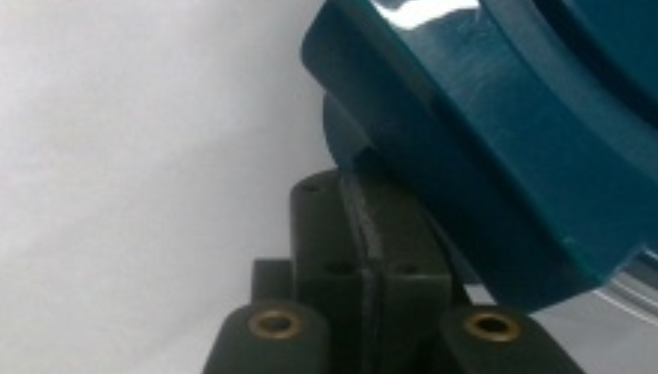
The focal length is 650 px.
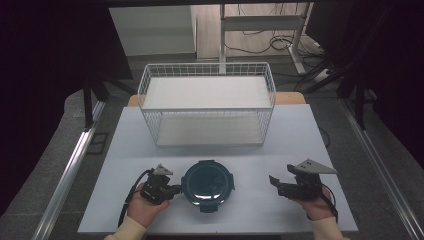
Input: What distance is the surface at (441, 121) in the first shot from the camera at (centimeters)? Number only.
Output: 9.0
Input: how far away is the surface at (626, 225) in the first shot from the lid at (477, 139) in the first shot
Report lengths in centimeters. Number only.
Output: 2.2
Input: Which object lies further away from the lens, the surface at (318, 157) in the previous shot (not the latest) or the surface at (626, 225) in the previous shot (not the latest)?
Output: surface at (318, 157) in the previous shot (not the latest)
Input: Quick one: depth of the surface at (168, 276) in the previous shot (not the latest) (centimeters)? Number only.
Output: 13.2
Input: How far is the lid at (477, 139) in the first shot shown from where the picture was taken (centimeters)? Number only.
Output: 8.7
